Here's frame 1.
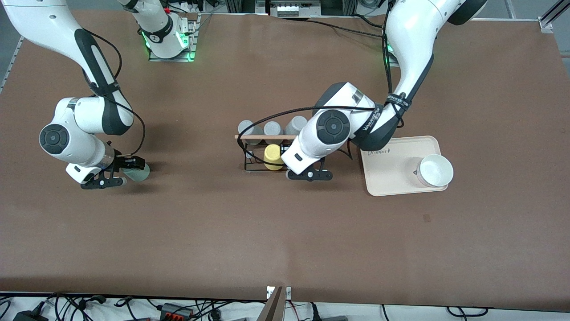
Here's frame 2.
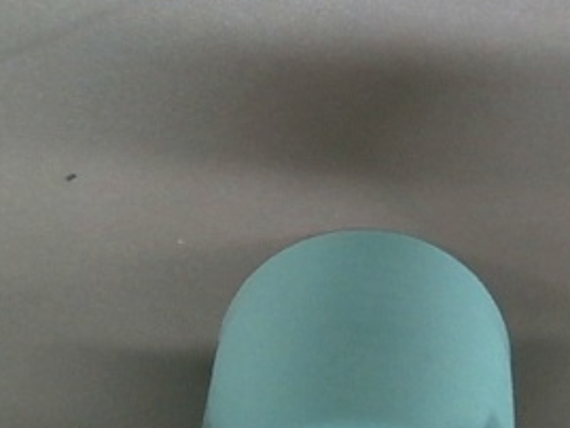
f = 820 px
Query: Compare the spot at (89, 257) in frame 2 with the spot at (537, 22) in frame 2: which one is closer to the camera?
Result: the spot at (537, 22) in frame 2
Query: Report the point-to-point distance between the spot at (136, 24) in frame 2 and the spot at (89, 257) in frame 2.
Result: 2.4 inches
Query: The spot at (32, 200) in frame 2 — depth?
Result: 8.5 inches
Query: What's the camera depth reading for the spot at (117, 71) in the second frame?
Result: 8.0 inches
